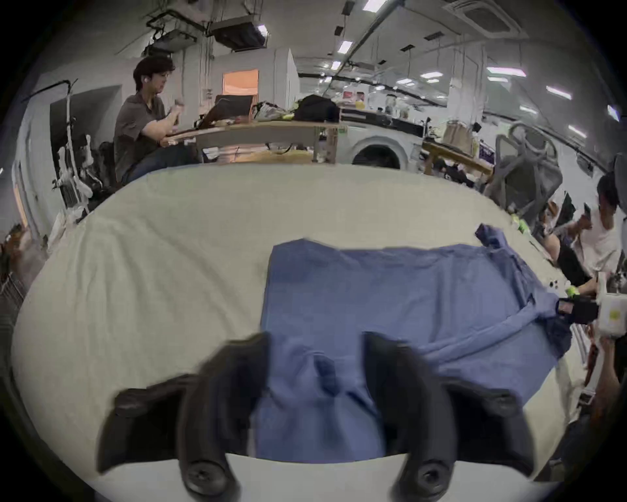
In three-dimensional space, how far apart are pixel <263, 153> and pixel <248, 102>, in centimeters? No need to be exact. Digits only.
48
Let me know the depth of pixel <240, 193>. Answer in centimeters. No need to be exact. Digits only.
44
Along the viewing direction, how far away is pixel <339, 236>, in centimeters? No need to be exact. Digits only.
32
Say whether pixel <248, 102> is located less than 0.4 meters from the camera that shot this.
No
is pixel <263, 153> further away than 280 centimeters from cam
No
